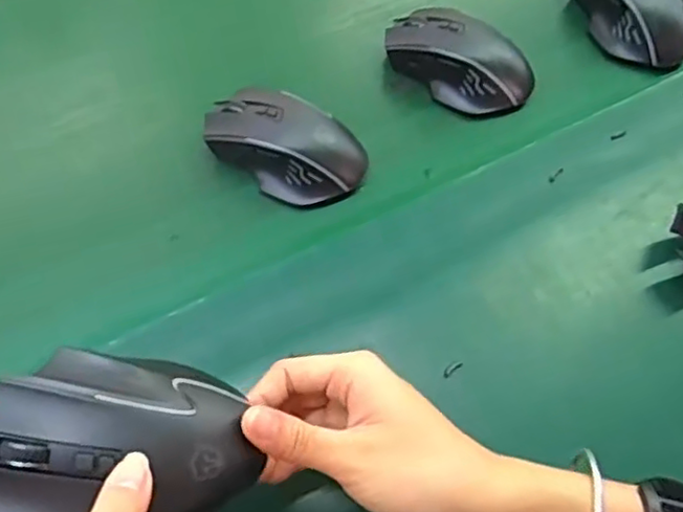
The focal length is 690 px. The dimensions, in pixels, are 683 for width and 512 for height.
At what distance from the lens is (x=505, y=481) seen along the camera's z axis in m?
0.31

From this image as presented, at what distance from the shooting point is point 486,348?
1.359 feet

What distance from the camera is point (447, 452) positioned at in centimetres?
30.9

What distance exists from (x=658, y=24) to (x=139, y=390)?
0.47 m

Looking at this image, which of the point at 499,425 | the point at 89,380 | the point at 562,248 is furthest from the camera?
the point at 562,248

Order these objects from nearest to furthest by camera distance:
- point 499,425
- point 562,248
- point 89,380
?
point 89,380 → point 499,425 → point 562,248

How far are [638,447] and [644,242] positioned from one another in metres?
0.14

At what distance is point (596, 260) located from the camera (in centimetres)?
44.9

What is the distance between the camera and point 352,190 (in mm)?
480

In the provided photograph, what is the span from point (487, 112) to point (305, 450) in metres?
0.32

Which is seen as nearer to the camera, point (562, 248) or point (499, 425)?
point (499, 425)

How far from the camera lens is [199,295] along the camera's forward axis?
434mm

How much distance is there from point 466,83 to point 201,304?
0.834 feet

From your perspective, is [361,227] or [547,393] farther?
[361,227]

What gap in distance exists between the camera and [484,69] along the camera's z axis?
19.59 inches

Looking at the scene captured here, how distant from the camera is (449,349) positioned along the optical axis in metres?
0.41

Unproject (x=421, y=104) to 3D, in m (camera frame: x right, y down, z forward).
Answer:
(0.062, -0.119, 0.541)

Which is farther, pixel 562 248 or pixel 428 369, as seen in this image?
pixel 562 248

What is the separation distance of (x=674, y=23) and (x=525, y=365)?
31.3 cm

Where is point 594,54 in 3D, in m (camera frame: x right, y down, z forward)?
(0.207, -0.165, 0.572)

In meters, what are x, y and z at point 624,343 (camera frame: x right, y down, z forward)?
(0.170, 0.053, 0.418)

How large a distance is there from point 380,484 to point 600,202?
10.68 inches

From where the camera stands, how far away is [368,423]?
1.015ft
